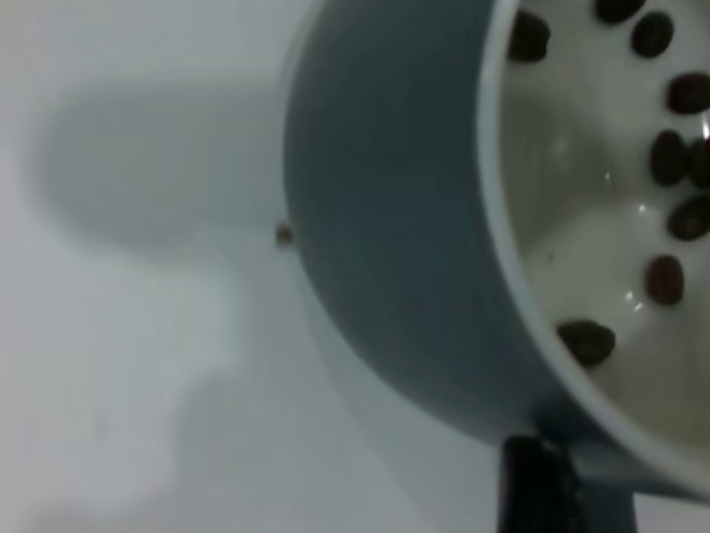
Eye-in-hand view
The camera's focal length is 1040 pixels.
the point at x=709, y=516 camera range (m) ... 0.199
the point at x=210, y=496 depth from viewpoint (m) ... 0.177
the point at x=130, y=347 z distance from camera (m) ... 0.172
